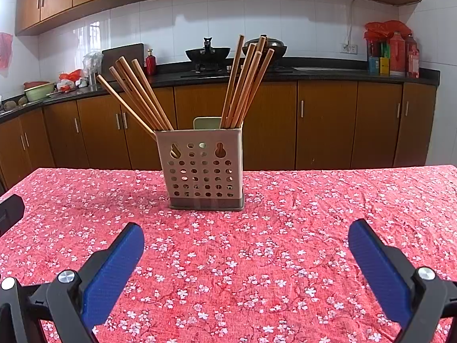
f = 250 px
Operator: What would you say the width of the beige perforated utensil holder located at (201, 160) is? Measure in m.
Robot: Somewhere near 0.128 m.
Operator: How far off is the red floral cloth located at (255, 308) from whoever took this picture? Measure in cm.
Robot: 22.4 cm or so.
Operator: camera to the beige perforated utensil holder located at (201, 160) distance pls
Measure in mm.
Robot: It's 366 mm away.
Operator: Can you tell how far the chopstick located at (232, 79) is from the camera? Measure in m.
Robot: Close to 0.310 m.
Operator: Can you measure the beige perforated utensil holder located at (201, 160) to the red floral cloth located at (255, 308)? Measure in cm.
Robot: 22.2 cm
